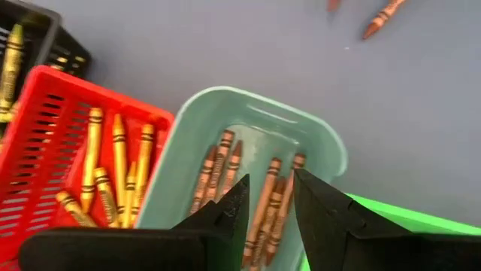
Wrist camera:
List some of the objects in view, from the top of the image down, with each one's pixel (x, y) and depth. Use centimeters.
1. brown crayon: [378, 22]; 18.8 cm
2. black plastic basket: [46, 42]; 16.8 cm
3. yellow crayon: [13, 53]; 22.2 cm
4. yellow crayon: [95, 114]; 21.0 cm
5. teal plastic bin: [268, 129]; 19.5 cm
6. yellow crayon: [119, 133]; 20.8 cm
7. brown crayon: [228, 136]; 19.5 cm
8. yellow crayon: [147, 137]; 20.4 cm
9. red plastic basket: [42, 155]; 18.9 cm
10. brown crayon: [274, 168]; 19.0 cm
11. brown crayon: [206, 171]; 19.5 cm
12. yellow crayon: [102, 181]; 20.5 cm
13. yellow crayon: [130, 185]; 20.1 cm
14. brown crayon: [276, 197]; 18.8 cm
15. yellow crayon: [64, 198]; 20.9 cm
16. brown crayon: [272, 245]; 18.6 cm

